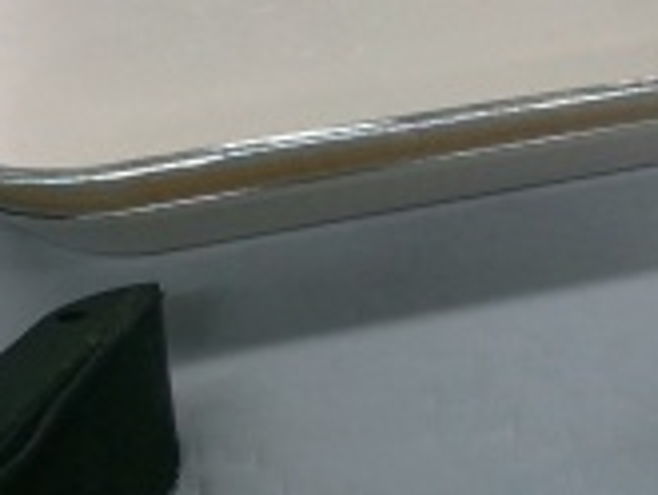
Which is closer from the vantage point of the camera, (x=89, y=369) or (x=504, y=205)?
(x=89, y=369)

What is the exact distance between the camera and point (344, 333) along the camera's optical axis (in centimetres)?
11.0

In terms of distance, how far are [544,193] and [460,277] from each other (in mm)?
18

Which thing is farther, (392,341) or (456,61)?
(456,61)

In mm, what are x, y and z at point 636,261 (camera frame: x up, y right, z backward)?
(-2, 41, -111)

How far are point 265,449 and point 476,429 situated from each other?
2.5 centimetres

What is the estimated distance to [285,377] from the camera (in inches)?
4.21

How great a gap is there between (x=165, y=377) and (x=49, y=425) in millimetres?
20

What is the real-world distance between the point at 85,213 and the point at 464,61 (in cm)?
6.1

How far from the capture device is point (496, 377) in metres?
0.104

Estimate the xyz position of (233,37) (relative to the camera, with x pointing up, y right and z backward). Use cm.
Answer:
(3.1, -1.4, -13.4)

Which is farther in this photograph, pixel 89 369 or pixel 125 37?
pixel 125 37

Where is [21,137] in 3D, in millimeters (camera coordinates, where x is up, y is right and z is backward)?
(15, -41, -125)

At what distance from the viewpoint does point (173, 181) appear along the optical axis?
0.094 meters

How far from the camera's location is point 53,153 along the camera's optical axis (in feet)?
0.405

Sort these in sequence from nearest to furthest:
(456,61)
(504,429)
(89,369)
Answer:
(89,369) < (504,429) < (456,61)

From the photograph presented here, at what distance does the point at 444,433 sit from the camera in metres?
0.101

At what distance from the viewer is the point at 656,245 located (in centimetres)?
11.2

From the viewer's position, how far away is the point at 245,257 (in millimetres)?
117

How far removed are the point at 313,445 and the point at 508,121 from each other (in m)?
0.043

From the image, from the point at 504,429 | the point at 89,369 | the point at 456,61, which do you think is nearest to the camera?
the point at 89,369

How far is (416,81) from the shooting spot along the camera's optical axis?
0.127 metres

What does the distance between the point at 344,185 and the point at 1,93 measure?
5.8 cm
